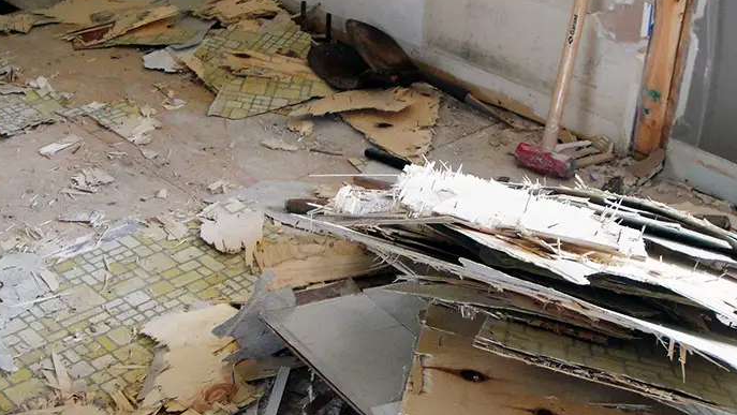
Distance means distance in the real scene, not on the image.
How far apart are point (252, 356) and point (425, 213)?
1.16 m

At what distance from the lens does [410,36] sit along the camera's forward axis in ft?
21.2

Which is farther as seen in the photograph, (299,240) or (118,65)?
(118,65)

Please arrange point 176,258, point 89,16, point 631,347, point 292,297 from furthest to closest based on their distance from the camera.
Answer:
point 89,16
point 176,258
point 292,297
point 631,347

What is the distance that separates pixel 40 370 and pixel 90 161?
1815 mm

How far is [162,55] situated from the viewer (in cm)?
671

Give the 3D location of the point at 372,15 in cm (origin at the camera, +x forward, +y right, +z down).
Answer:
(663, 3, -133)

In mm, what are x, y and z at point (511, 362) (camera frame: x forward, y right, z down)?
(3217, 480, 524)

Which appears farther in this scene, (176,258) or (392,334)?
(176,258)

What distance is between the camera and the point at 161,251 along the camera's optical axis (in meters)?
4.69

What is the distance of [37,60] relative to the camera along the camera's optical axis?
6.58 m

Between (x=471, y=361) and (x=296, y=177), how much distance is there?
242 cm

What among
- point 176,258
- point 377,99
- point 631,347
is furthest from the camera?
point 377,99

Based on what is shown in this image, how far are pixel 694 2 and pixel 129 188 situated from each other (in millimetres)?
3167

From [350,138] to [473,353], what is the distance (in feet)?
9.10

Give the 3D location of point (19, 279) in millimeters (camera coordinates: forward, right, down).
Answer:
(4437, -1643, 339)

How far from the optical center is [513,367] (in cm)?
320

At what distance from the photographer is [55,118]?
587cm

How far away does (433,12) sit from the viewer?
6.25 metres

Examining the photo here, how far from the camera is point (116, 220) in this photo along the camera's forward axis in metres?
4.91

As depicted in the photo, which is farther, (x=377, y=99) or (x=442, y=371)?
(x=377, y=99)

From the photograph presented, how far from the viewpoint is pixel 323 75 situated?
20.8 feet

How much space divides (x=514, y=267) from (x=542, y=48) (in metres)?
3.07
